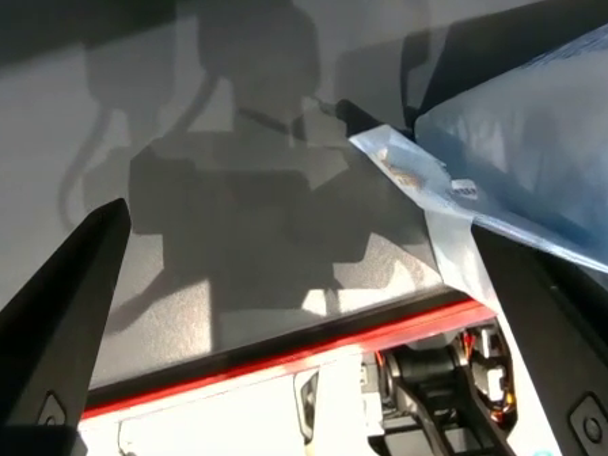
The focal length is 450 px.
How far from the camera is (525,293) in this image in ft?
0.34

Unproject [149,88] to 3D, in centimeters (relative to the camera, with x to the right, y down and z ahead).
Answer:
(-6.1, -5.5, 17.2)

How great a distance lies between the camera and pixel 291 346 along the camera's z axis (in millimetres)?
188

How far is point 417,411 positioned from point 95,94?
915 mm

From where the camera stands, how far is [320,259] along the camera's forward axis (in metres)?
0.18

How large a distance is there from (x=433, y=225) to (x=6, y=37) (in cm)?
18.1

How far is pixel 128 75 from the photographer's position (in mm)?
171

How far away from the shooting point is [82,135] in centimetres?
17.2

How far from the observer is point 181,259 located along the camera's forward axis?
17.9 cm

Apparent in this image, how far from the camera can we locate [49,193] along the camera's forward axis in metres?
0.17

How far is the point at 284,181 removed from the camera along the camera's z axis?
0.18 m

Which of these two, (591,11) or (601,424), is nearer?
(601,424)

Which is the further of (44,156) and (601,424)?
(44,156)

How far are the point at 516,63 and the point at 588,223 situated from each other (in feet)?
0.36

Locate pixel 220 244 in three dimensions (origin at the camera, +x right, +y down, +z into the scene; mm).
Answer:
(-34, 7, 180)

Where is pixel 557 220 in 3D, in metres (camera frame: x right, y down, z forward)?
(0.056, -0.002, 0.104)

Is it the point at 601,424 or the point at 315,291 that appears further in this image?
the point at 315,291

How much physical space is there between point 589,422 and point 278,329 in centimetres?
11.7

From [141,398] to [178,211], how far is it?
0.266ft

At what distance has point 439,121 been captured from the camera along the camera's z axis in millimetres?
164

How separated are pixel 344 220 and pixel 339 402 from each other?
856 millimetres
